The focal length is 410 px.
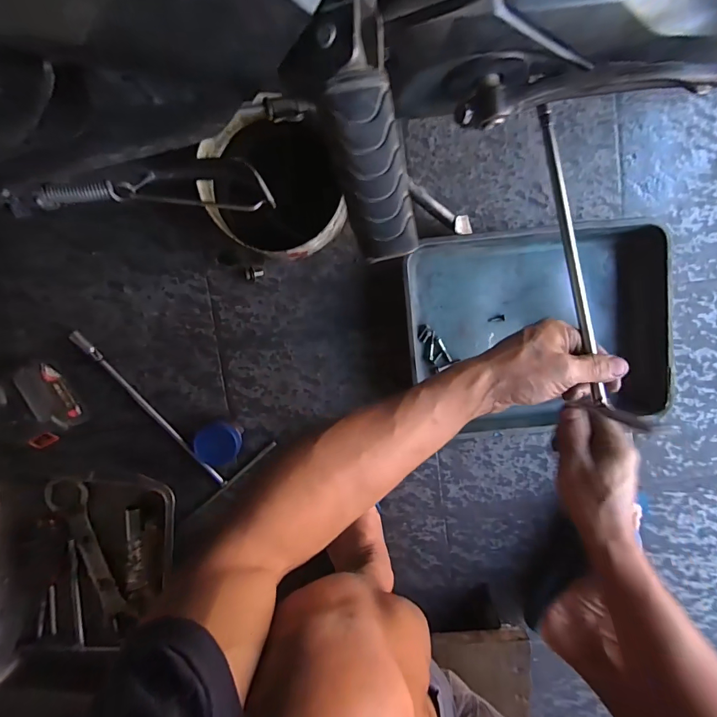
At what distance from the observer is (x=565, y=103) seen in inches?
21.60

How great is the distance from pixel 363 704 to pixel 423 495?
1.409 feet

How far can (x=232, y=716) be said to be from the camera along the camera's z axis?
0.639 feet

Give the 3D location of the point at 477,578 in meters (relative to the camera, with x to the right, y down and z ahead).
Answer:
(0.182, 0.336, 0.614)

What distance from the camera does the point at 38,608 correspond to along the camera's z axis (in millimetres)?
619

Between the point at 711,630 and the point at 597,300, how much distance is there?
22.17 inches

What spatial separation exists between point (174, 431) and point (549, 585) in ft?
1.964

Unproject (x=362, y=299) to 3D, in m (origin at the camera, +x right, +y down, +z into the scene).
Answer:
(0.006, -0.085, 0.579)

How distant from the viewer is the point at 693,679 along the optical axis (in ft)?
1.020

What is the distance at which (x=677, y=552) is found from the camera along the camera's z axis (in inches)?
24.25

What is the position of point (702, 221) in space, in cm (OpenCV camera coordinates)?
(48.9, -19.4, 56.2)

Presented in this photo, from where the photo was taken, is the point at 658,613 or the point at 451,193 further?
the point at 451,193

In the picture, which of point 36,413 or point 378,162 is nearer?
point 378,162

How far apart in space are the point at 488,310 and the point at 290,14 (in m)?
0.481

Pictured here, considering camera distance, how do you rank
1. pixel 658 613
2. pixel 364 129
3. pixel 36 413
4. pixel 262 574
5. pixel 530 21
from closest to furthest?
1. pixel 364 129
2. pixel 530 21
3. pixel 262 574
4. pixel 658 613
5. pixel 36 413

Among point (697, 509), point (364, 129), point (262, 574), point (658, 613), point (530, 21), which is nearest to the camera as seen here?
point (364, 129)

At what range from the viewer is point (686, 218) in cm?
56.2

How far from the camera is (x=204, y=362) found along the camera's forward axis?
0.594 metres

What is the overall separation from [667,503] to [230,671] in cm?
67.3

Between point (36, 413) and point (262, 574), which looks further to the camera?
point (36, 413)

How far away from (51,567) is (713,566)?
3.315 feet

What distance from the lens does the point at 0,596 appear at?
1.961 ft

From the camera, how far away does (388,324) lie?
1.913 feet
